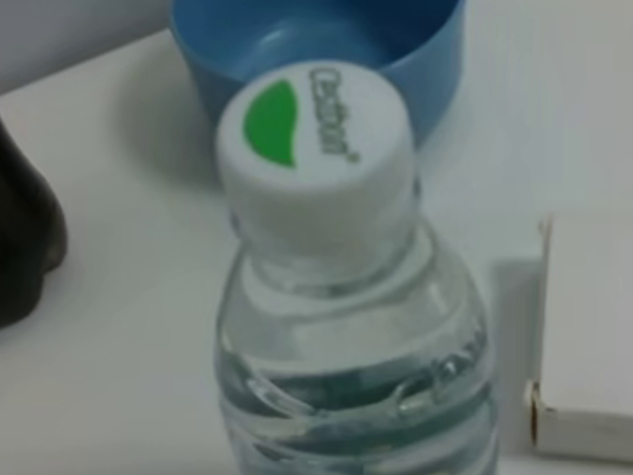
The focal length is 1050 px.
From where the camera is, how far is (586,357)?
34.1 centimetres

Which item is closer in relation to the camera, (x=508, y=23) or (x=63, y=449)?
(x=63, y=449)

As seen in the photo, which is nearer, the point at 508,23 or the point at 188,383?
the point at 188,383

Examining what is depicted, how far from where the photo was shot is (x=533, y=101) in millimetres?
482

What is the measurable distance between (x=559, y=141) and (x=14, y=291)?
23.5 cm

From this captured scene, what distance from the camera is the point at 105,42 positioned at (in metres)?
0.535

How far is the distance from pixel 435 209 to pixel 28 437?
18.0cm

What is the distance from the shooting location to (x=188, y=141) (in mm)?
473

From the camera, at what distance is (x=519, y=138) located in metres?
0.465

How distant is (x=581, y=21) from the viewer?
20.62 inches

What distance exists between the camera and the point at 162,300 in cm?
41.0

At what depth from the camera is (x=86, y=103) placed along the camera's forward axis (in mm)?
502

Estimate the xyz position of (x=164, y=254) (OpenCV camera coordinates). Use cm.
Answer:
(-6.1, 0.7, 42.7)

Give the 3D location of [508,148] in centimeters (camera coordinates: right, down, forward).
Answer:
(8.5, -3.9, 46.1)

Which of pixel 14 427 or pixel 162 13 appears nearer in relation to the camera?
pixel 14 427

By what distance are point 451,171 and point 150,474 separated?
18.3 cm

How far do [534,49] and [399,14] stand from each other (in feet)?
0.233

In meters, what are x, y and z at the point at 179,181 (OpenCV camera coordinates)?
(-0.058, -0.024, 0.455)

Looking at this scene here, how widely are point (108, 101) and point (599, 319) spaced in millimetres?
260

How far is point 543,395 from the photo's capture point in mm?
334

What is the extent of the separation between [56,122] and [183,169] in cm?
7.5
